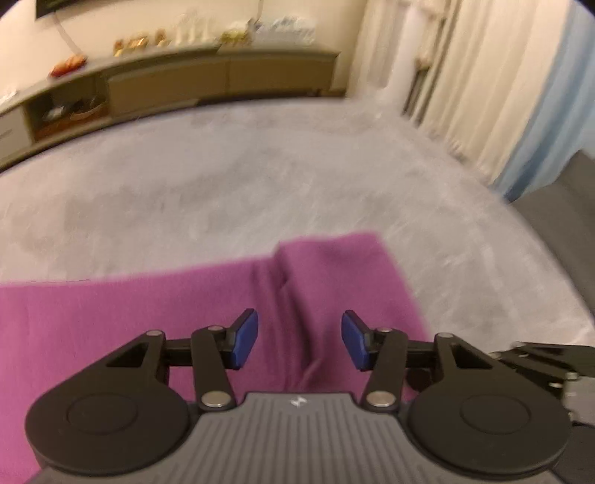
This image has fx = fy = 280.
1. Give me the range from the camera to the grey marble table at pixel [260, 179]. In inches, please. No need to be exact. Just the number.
11
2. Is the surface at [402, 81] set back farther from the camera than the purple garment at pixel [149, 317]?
yes
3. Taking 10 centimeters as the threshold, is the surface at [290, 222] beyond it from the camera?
yes
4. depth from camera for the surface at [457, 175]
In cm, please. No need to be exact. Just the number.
37
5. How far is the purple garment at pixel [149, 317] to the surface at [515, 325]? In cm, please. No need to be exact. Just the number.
31
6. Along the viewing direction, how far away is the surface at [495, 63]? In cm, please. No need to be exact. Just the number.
91
